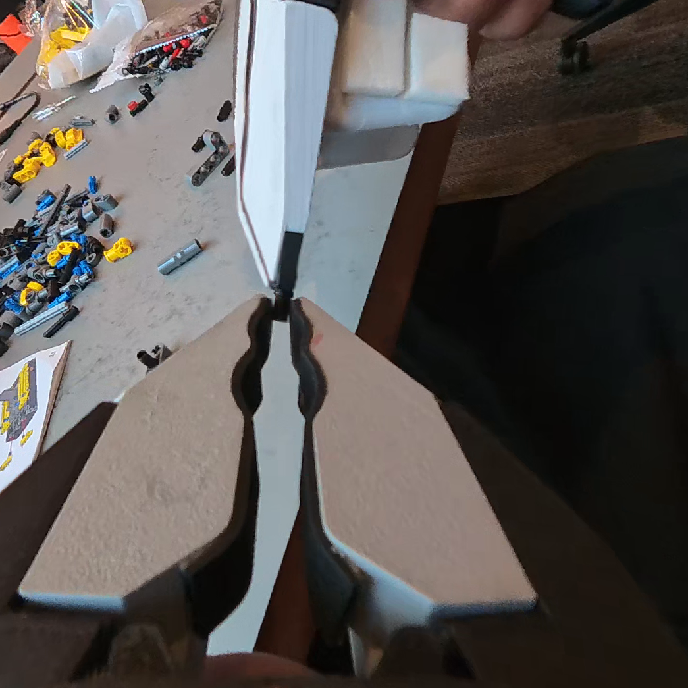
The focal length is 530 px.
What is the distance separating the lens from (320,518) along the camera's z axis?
7.4 centimetres

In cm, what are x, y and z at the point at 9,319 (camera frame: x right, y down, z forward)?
(-20.1, -1.4, 29.1)

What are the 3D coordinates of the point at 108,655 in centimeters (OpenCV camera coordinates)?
(-2.7, 3.5, 5.6)

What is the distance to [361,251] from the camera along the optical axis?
213 mm

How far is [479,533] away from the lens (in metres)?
0.07

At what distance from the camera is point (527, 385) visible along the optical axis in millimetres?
266

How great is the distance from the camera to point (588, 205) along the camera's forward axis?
0.955 feet

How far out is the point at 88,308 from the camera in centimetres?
27.5

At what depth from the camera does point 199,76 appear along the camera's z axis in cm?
39.2

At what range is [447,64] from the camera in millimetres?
142

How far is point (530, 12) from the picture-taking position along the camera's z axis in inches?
6.93
